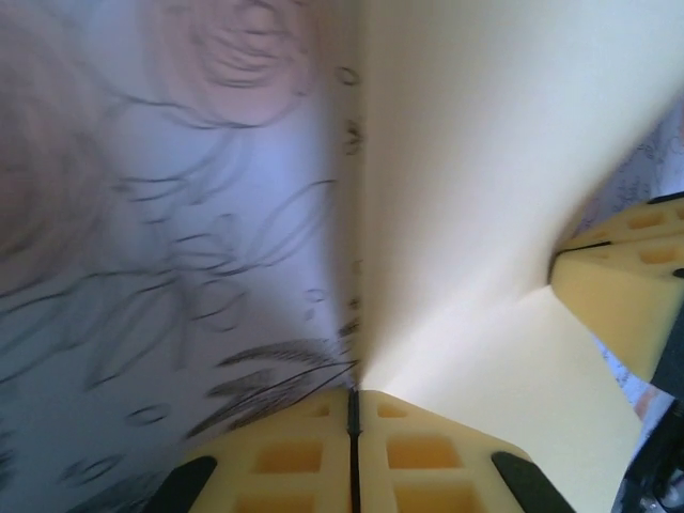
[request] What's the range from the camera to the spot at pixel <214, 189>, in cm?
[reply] Maybe 6.4 cm.
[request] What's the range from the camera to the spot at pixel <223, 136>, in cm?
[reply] Maybe 6.2 cm.
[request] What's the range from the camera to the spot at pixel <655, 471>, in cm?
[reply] Maybe 32.6 cm.
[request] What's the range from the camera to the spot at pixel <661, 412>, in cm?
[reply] Maybe 32.6 cm.
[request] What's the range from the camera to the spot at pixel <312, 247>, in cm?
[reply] Maybe 7.8 cm.
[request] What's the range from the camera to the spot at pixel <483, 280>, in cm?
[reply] Maybe 11.5 cm.
